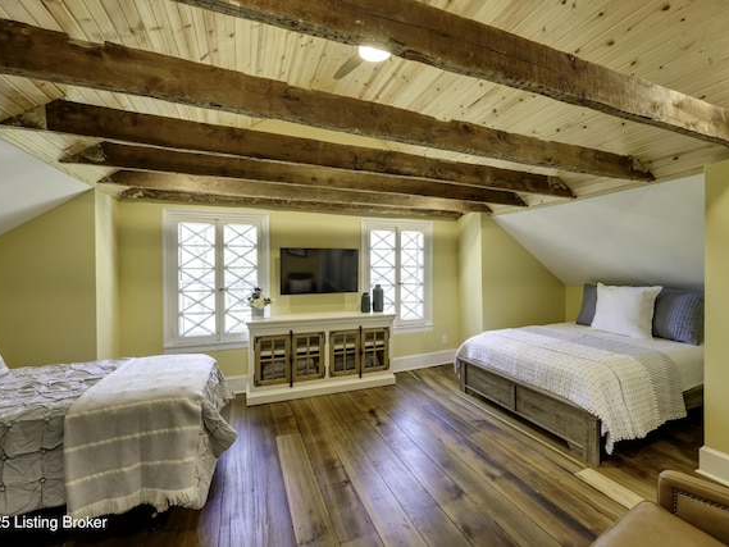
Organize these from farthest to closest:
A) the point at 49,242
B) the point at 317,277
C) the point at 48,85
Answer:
the point at 317,277 > the point at 49,242 > the point at 48,85

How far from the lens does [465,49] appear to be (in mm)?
1082

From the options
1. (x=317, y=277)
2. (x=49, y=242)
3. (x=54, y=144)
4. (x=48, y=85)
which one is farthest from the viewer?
(x=317, y=277)

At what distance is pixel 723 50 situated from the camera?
4.63 feet

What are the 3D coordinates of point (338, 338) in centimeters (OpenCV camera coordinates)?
(-29, 75, 362)

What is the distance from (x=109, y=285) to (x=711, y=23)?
14.7 ft

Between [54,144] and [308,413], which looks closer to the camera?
[54,144]

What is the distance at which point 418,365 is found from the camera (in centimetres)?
436

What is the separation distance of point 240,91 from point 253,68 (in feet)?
3.20

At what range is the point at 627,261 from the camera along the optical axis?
11.2 ft

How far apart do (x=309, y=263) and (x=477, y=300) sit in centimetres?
228

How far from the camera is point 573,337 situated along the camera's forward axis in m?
3.14

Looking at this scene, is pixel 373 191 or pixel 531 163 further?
pixel 373 191

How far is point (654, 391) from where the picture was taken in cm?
231

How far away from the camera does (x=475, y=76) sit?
1.12 metres

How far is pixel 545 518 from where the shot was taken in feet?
5.61

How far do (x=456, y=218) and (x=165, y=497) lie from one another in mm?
4206

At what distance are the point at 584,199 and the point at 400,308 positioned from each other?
2426 mm

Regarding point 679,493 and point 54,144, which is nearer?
point 679,493

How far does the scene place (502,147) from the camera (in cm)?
200

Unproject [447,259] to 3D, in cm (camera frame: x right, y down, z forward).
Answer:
(123, -21, 454)

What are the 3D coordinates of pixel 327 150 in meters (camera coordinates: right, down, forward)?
(-0.25, -0.85, 2.16)

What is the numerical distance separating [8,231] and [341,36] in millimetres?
3310
